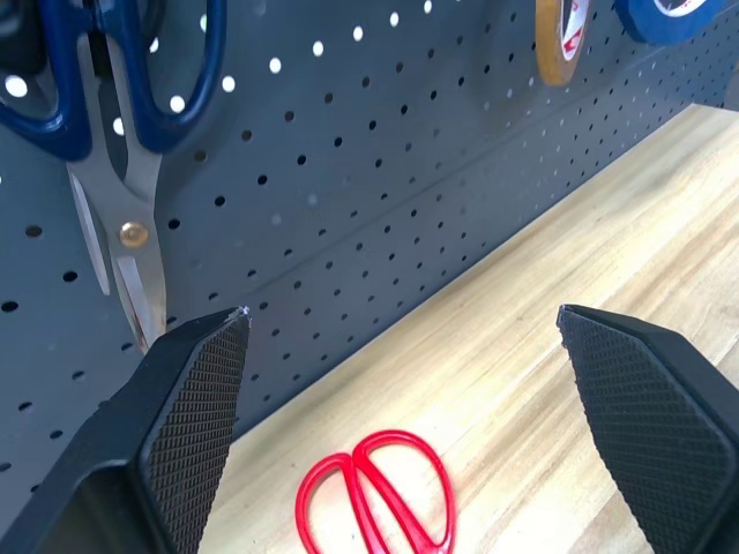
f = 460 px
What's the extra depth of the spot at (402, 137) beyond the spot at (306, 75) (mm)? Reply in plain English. Depth-wise, the spot at (402, 137) exceeds the spot at (306, 75) by 56 mm.
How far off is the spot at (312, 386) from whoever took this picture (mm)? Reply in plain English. The spot at (312, 386) appears at a camera distance of 330 mm.
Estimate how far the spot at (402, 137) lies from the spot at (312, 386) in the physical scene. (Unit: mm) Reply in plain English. Taking depth into account, the spot at (312, 386) and the spot at (402, 137) are 182 mm apart.
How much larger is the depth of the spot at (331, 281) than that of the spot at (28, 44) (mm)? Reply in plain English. The depth of the spot at (331, 281) exceeds that of the spot at (28, 44) by 169 mm.
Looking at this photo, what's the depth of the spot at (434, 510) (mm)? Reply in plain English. The range from the camera to the spot at (434, 510) is 256 mm.
